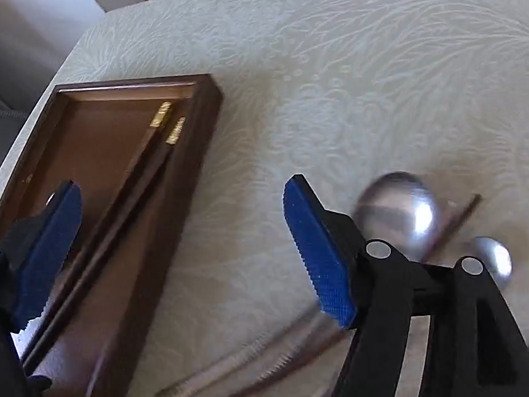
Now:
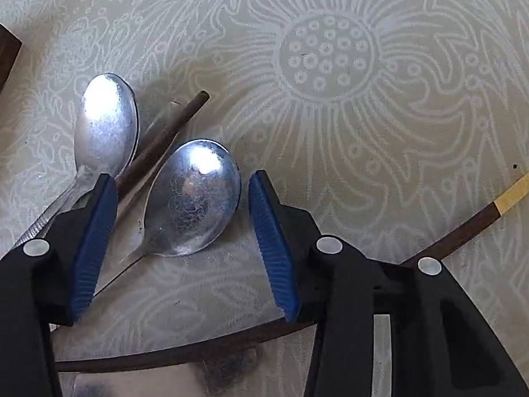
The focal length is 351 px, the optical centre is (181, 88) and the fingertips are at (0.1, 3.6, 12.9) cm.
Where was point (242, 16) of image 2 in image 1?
[485, 120]
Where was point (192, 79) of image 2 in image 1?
[453, 176]
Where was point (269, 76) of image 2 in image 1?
[511, 181]
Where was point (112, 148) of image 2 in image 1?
[423, 245]
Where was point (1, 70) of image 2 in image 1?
[208, 127]
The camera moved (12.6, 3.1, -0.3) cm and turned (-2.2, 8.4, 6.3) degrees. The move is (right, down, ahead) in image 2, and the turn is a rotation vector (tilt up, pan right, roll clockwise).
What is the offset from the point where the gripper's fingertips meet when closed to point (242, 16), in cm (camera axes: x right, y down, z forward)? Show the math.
In image 1: (485, 120)
Lens distortion: too large to triangulate
Depth ≈ 17.7 cm
Right of the camera = (x - centre x) · depth / focal length = (242 - 181) · 17.7 / 351 = 3.1 cm
Down from the camera = (y - centre y) · depth / focal length = (16 - 88) · 17.7 / 351 = -3.6 cm
From the fingertips = (right, down, depth) - fingertips = (3.1, -3.6, 17.7) - (0.1, 3.6, 12.9) = (3.0, -7.2, 4.8) cm
If I closed now, would that point be between the fingertips? no
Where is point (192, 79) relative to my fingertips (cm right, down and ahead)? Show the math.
In image 1: (453, 176)
Lens distortion: too large to triangulate
Depth ≈ 17.0 cm
Right of the camera = (x - centre x) · depth / focal length = (192 - 181) · 17.0 / 351 = 0.5 cm
Down from the camera = (y - centre y) · depth / focal length = (79 - 88) · 17.0 / 351 = -0.4 cm
From the fingertips = (right, down, depth) - fingertips = (0.5, -0.4, 17.0) - (0.1, 3.6, 12.9) = (0.4, -4.0, 4.1) cm
If I closed now, would that point be between the fingertips? no
